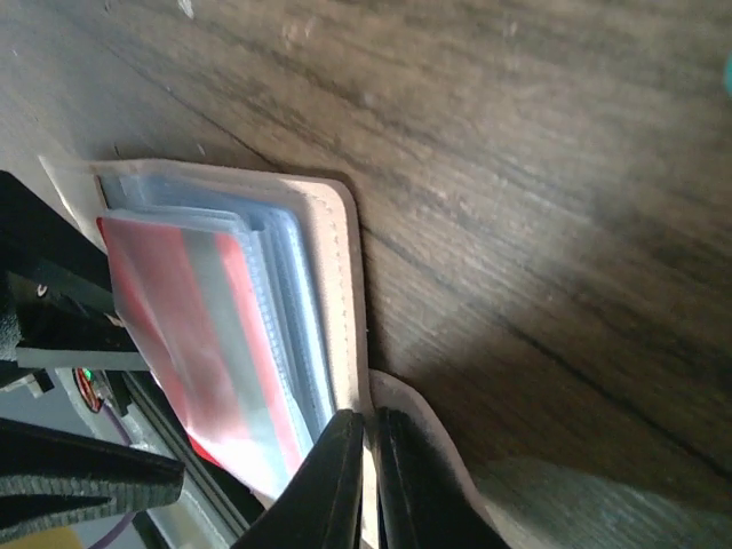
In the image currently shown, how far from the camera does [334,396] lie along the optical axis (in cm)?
10.1

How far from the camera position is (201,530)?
0.352 m

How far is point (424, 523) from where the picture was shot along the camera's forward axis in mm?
54

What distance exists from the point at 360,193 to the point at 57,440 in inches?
3.35

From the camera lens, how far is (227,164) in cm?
10.1

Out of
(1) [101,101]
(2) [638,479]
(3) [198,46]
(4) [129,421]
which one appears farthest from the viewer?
(4) [129,421]

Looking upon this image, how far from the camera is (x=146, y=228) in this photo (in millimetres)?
109

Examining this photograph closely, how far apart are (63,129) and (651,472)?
0.704ft

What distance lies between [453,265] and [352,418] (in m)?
0.039

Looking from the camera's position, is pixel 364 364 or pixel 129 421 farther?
pixel 129 421

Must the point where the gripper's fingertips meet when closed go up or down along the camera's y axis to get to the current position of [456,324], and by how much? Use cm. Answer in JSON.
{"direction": "up", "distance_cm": 2.6}

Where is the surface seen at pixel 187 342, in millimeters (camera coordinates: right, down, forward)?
(-49, 19, 123)

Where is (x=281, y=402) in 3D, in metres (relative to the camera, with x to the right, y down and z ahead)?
(-0.020, 0.031, 0.107)

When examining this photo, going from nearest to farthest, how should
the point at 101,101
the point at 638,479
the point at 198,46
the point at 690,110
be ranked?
1. the point at 690,110
2. the point at 638,479
3. the point at 198,46
4. the point at 101,101

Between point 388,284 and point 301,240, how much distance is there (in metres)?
0.019

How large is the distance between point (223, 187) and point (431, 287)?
0.184 feet

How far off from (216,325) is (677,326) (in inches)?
3.70

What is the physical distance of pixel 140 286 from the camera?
0.124 metres

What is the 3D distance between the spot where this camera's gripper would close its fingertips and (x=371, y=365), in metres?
0.015

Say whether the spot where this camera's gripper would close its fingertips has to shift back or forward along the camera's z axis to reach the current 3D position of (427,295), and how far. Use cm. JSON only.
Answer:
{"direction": "back", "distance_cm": 2.1}

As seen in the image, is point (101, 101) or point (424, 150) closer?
point (424, 150)

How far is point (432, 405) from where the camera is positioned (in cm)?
8.6

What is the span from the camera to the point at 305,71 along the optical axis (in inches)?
2.84

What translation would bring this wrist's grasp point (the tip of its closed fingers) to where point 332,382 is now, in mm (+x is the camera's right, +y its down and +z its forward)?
(-9, -10, 4)

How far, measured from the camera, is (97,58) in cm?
12.6

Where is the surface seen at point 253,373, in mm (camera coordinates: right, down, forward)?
(-27, 24, 109)

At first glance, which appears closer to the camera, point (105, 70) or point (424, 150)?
point (424, 150)
